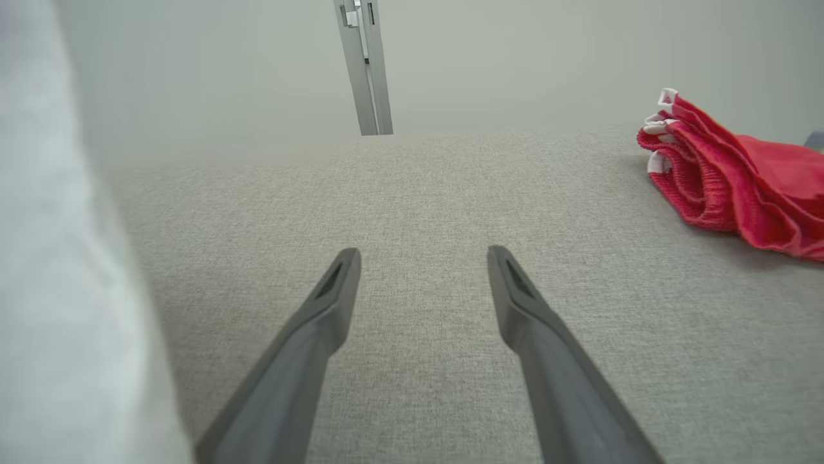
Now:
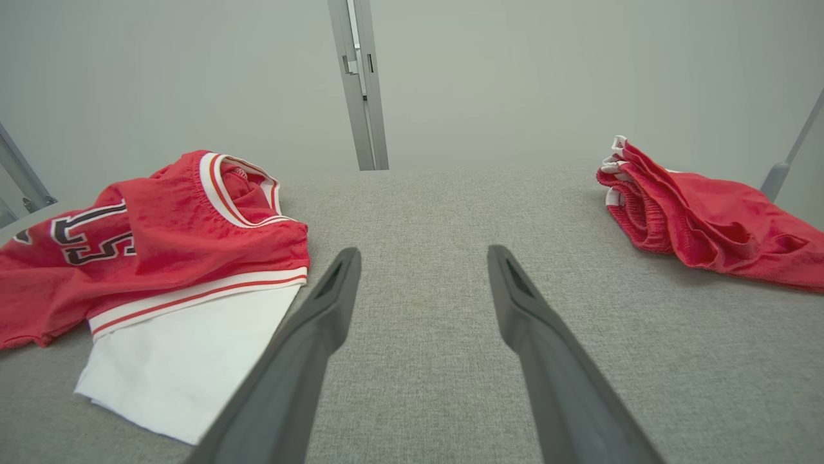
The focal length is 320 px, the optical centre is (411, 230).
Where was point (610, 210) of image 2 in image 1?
[653, 178]
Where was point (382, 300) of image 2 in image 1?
[385, 288]
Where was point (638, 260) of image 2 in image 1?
[691, 238]
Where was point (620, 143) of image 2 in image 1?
[669, 97]
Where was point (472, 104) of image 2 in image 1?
[485, 60]
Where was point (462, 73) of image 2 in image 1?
[474, 23]
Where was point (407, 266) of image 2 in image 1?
[414, 246]
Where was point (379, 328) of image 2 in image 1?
[382, 322]
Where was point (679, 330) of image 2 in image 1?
[746, 327]
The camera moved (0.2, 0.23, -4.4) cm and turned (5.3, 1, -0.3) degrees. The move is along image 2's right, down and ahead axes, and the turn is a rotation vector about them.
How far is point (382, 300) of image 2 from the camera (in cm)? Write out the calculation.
In image 1: (385, 288)
Lens distortion: small
Corrected for the turn = (385, 288) rotated by (-5.3, -1, 0.3) degrees = (378, 319)
Parallax in y = 319 - 300 = 19 px
Pixels from centre = 319 - 230 = 89 px
Depth = (focal length * move down - pixels from centre * move ahead) / parallax = (320 * 0.23 - 89 * (-4.4)) / 19 = (73.6 - (-391.6)) / 19 = 465.2 / 19 = 24.5 cm
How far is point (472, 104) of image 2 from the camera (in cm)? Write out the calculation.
In image 1: (485, 60)
Lens distortion: small
Corrected for the turn = (485, 60) rotated by (-5.3, -1, 0.3) degrees = (477, 97)
Parallax in y = 97 - 104 = -7 px, too small to triangulate
Estimated depth ~ 70.2 cm
